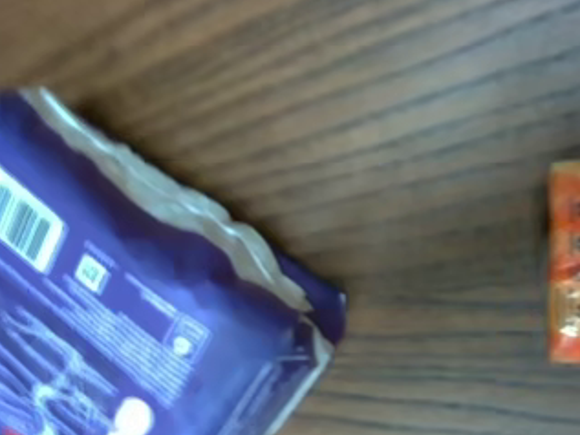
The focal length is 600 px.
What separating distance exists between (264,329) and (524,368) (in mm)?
83

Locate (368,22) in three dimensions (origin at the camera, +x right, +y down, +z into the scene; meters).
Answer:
(0.023, -0.059, 0.185)

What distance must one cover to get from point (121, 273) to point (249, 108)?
0.07m

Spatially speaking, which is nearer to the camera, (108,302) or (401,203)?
(108,302)

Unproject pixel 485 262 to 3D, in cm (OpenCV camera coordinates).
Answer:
(5.9, 1.4, 18.2)

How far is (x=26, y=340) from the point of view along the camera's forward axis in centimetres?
17.7

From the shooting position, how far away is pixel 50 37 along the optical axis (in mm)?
229

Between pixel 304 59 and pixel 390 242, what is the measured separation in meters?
0.07

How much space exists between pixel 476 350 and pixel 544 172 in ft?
0.19

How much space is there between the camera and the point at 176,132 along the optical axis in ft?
0.70

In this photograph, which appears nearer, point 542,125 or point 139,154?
point 542,125

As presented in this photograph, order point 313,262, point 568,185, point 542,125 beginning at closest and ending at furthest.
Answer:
1. point 568,185
2. point 542,125
3. point 313,262

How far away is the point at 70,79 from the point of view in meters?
0.23

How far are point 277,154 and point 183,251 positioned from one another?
5.4cm

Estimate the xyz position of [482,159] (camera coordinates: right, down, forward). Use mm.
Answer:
(56, -17, 179)

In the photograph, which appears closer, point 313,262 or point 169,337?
point 169,337

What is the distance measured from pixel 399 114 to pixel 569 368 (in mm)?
91

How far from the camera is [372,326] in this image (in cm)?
19.8

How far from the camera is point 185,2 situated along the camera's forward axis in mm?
206

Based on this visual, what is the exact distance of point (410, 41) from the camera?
0.596 feet

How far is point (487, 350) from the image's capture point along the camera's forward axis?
0.18m

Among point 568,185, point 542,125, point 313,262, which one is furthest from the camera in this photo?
point 313,262

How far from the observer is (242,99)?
0.20 m
